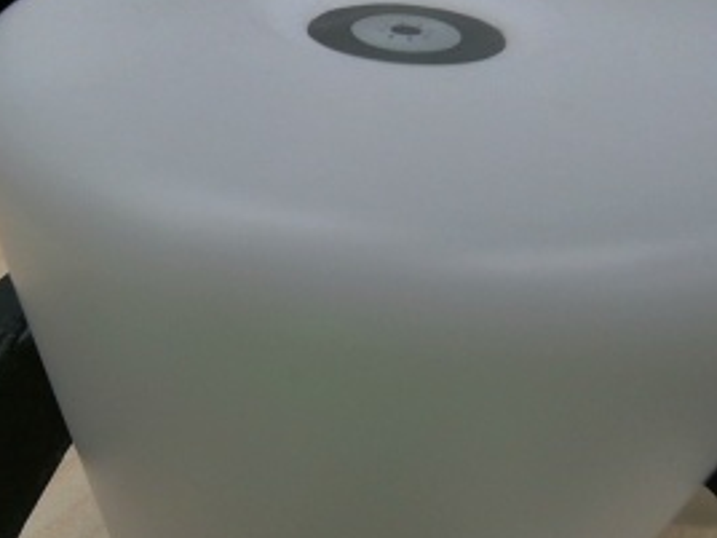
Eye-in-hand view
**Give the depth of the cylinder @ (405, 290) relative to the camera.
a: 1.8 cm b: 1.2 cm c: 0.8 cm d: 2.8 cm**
d: 2.8 cm

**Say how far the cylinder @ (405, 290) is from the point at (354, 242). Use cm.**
0.3 cm

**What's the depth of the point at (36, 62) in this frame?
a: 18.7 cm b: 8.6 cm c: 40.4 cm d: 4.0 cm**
d: 4.0 cm

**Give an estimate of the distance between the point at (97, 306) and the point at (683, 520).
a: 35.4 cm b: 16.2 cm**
b: 16.2 cm

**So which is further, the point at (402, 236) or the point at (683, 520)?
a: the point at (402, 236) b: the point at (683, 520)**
b: the point at (683, 520)

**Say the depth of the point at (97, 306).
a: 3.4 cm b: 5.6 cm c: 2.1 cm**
a: 3.4 cm

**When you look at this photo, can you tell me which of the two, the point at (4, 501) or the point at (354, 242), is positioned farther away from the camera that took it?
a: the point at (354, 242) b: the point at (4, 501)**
b: the point at (4, 501)

